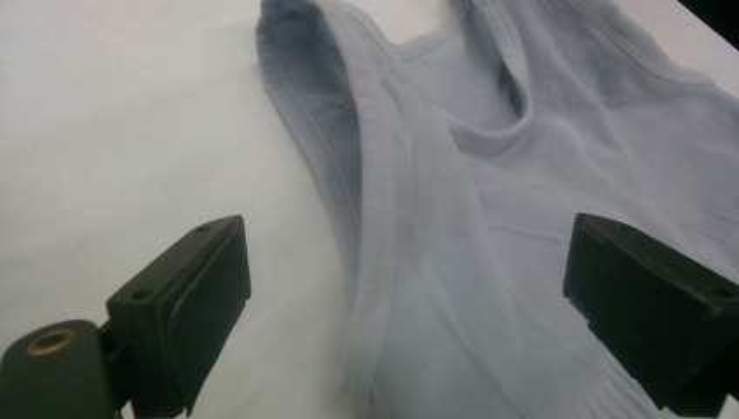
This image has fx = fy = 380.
Find the depth of point [692, 393]. Answer in inches. Answer: About 2.5 inches
the camera and point [373, 271] less than 9.9 inches apart? (Y/N) Answer: Y
For this image, determine the depth of point [302, 393]. Answer in inches. Answer: About 5.8 inches
How far would I have to move to get from point [6, 308] to point [373, 271] in a straight line in inches? Answer: About 5.2 inches
whats closer to the camera point [7, 301] or point [609, 130] Answer: Point [7, 301]
